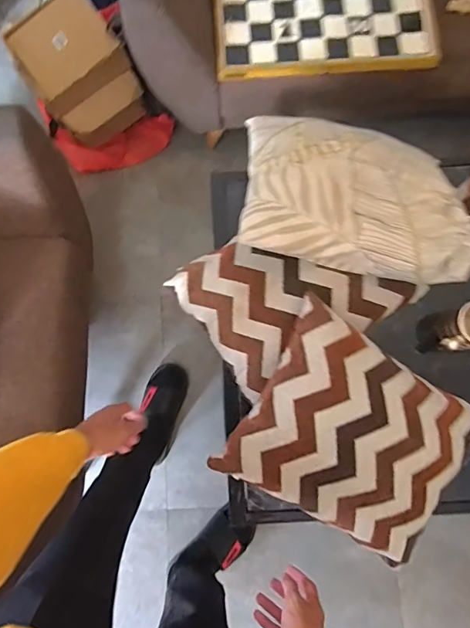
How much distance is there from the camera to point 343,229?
631mm

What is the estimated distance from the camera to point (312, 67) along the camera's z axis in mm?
987

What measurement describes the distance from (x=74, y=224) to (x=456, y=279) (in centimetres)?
76.2

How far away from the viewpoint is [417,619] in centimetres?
123.8

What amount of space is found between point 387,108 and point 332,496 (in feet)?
3.27

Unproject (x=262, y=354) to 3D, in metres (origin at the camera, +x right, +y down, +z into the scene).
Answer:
(0.041, 0.060, 0.716)

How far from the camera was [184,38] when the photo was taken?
0.85 meters

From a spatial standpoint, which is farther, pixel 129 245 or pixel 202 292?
pixel 129 245

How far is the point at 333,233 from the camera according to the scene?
632mm

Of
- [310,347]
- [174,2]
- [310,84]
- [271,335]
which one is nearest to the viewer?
[310,347]

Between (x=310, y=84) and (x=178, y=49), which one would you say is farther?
(x=310, y=84)

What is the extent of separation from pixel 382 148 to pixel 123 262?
0.87 metres

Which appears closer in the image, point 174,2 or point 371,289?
point 371,289

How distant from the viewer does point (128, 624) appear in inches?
46.65

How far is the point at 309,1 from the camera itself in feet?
3.22

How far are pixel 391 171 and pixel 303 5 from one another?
1.945 ft

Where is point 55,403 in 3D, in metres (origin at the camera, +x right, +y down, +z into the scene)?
(-0.357, 0.175, 0.887)

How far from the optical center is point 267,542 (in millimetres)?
1224

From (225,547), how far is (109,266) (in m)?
0.83

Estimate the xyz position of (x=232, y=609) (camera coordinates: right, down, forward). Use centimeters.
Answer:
(-1.1, 71.5, 117.4)

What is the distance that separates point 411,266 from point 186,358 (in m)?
0.82

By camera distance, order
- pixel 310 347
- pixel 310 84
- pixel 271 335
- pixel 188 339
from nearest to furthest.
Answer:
pixel 310 347
pixel 271 335
pixel 310 84
pixel 188 339

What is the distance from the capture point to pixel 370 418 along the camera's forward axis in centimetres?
65.0
